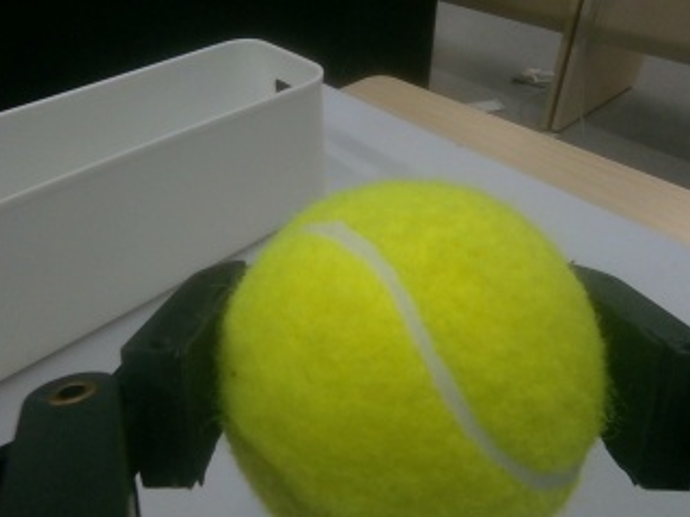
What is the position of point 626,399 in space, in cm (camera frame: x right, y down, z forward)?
(4.5, 2.3, 7.4)

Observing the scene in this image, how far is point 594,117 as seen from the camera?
1.728 meters

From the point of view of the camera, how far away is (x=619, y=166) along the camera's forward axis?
15.13 inches

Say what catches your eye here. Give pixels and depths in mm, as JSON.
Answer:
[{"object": "white bin", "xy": [104, 216], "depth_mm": 229}, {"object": "ball", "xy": [415, 350], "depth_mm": 55}]

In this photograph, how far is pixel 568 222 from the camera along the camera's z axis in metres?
0.308

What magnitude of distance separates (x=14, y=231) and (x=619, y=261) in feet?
1.048

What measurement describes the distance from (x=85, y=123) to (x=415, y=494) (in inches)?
11.80

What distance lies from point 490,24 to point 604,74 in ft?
3.331

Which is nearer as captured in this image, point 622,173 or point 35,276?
point 35,276

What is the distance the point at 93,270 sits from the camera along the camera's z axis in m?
0.241

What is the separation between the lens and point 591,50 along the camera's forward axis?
1513mm

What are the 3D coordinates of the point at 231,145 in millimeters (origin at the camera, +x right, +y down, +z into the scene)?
(-61, -61, 255)

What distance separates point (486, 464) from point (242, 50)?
0.325m

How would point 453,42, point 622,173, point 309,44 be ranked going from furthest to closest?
1. point 453,42
2. point 309,44
3. point 622,173

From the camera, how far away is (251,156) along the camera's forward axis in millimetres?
266

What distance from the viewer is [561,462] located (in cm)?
6.7

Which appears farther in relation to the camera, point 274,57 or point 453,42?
point 453,42

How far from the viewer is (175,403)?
6.7cm
